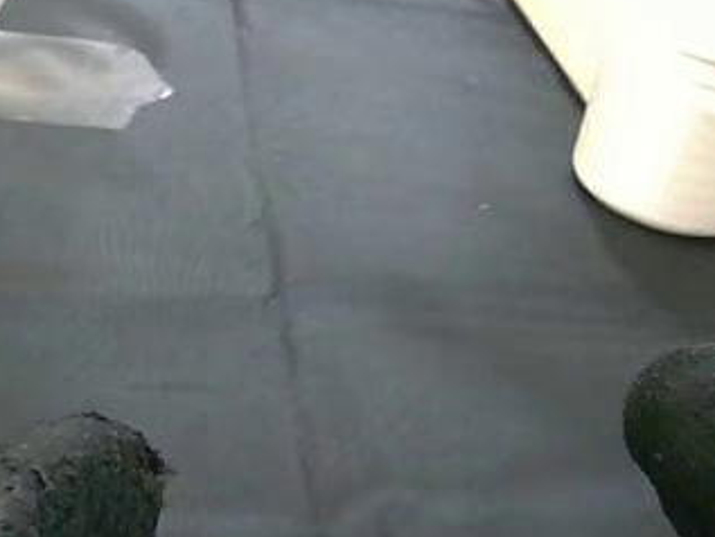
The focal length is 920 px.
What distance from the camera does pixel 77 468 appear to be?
83 millimetres

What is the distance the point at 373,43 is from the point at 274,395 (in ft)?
0.62

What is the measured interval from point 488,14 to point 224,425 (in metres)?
0.26

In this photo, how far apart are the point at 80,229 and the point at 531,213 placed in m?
0.12

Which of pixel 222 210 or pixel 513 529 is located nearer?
pixel 513 529

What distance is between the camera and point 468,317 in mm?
204

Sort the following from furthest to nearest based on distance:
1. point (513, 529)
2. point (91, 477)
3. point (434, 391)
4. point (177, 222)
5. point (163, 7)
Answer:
point (163, 7)
point (177, 222)
point (434, 391)
point (513, 529)
point (91, 477)

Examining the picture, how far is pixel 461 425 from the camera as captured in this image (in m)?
0.17

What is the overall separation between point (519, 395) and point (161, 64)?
16.4 centimetres

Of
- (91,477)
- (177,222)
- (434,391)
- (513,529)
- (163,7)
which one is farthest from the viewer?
(163,7)

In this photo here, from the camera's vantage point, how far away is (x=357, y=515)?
15.2 cm

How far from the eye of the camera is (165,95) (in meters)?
0.27

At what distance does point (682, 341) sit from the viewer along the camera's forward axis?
0.21 meters

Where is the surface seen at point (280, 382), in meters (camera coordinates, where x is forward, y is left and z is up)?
(0.176, 0.015, -0.023)

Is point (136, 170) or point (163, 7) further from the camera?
point (163, 7)

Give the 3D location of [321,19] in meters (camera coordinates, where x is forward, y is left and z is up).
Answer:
(0.341, 0.014, 0.090)

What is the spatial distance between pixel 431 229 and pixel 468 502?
89mm

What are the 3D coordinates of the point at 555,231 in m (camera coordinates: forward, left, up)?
(0.242, -0.052, 0.009)

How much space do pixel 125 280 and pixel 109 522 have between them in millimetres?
112

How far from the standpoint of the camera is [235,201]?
0.748ft

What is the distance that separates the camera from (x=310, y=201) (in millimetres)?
234

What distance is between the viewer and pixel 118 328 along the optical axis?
18.1 centimetres
